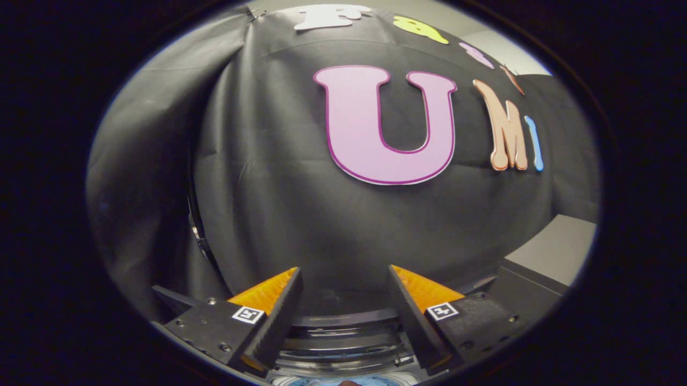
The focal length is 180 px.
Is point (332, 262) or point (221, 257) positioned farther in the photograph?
point (332, 262)

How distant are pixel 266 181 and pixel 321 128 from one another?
0.15m

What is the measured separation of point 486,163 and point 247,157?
0.53 meters

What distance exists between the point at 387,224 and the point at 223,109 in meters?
0.42

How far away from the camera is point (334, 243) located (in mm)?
342

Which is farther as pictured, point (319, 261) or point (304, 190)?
point (319, 261)

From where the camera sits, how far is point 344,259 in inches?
13.82

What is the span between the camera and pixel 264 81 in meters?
0.26

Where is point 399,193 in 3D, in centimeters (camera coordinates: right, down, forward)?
(9.9, -1.5, 33.2)

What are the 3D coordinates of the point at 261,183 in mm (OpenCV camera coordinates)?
(-163, -36, 300)

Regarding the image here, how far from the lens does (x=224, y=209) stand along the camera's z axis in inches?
9.76

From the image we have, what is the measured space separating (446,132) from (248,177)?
1.338 feet

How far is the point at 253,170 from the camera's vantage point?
293 millimetres

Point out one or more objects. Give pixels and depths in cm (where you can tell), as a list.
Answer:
- clothes [343,381]
- washing machine [343,343]
- grey box [553,251]
- small square marker [248,313]: 5.9 cm
- black cloth wall [300,214]: 32.5 cm

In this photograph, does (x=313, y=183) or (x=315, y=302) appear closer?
(x=313, y=183)

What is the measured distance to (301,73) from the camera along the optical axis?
26.7cm

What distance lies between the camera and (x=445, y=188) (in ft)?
1.10

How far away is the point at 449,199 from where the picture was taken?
1.123ft
